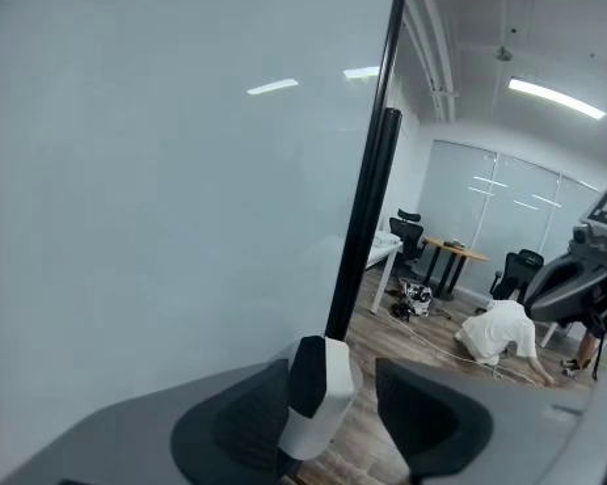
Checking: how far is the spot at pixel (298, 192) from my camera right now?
around 11.8 cm
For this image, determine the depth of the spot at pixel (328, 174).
around 13.6 cm
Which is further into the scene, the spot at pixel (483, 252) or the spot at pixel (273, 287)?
the spot at pixel (483, 252)
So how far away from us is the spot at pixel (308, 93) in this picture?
around 9.7 cm
